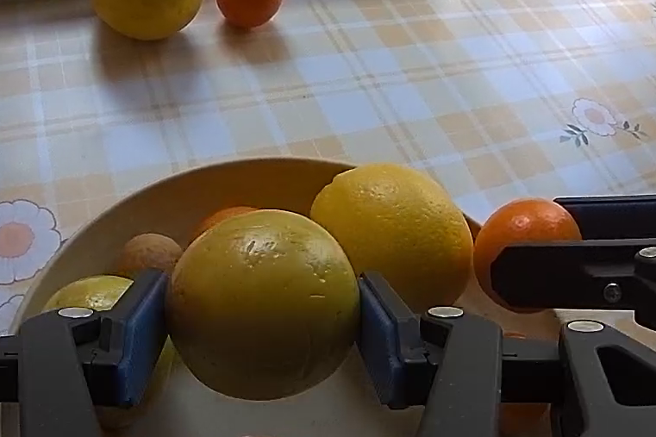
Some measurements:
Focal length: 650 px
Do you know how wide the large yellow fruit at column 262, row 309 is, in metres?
0.041 metres
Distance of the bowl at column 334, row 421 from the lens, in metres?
0.203 metres
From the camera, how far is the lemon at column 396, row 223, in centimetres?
20.5 centimetres
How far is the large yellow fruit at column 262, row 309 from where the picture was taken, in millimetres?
127 millimetres
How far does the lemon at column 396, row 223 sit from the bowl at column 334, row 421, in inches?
2.8 inches
